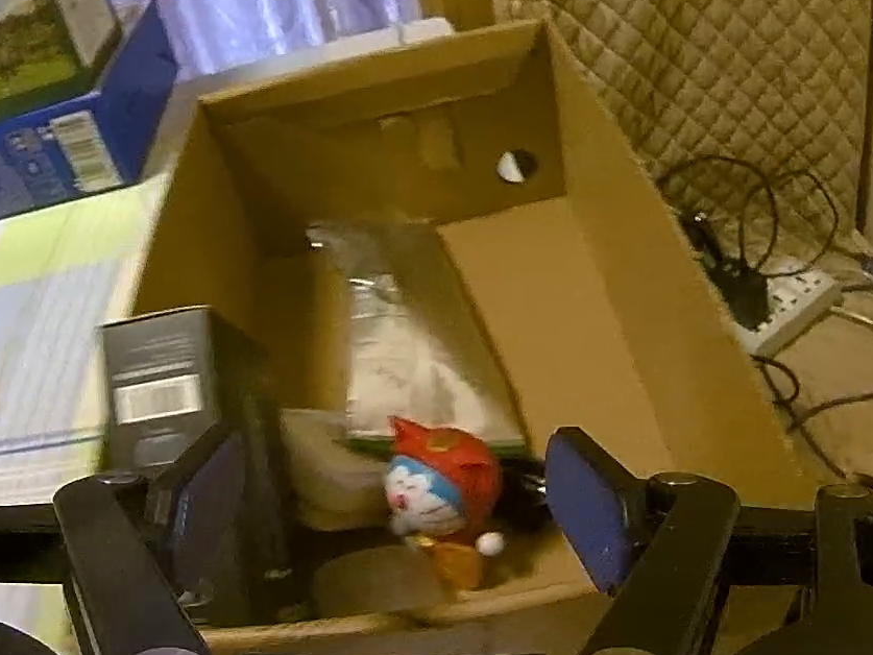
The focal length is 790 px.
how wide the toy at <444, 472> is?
1.6 inches
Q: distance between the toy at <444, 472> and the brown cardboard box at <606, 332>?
6.4 inches
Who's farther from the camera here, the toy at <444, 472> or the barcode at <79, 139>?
the barcode
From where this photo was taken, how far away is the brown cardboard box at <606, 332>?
16.3 inches
